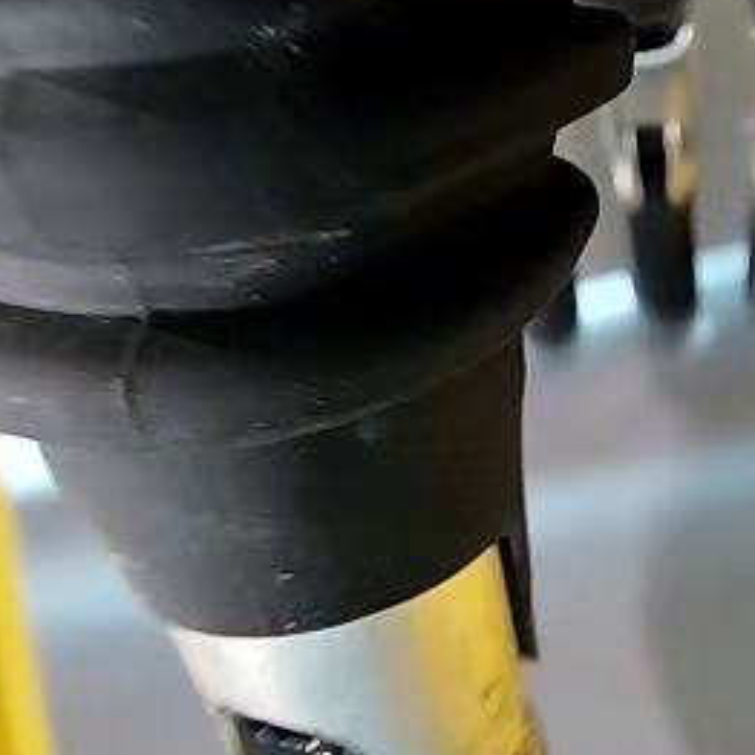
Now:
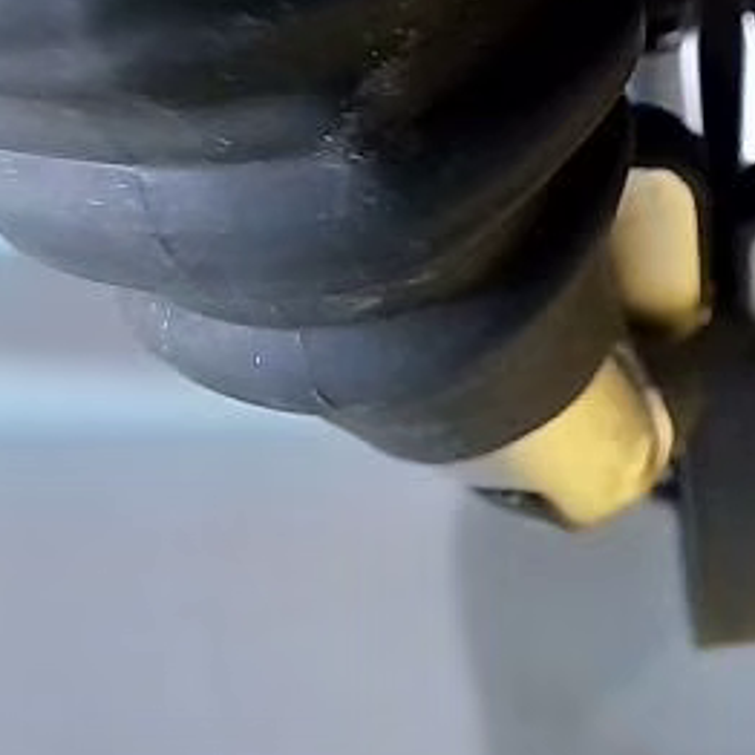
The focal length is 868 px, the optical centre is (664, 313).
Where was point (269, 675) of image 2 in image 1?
hidden
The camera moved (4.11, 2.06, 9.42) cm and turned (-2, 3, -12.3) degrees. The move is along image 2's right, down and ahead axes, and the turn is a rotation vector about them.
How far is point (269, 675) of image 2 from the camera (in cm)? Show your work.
Same point in image 1: hidden, so can't triangulate
Depth ~ 54.6 cm
